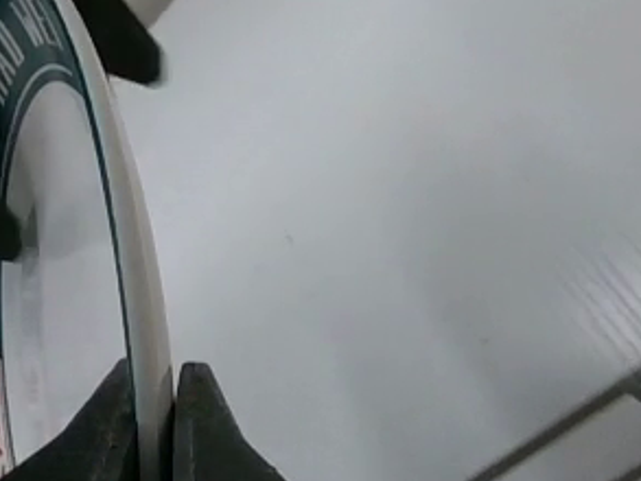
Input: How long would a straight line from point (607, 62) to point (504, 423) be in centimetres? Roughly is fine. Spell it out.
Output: Seventeen centimetres
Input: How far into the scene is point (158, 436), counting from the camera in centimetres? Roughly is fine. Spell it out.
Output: Eleven centimetres
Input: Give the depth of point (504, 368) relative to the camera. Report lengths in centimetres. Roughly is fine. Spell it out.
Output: Thirty-seven centimetres
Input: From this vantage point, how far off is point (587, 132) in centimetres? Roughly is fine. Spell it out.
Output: Forty centimetres
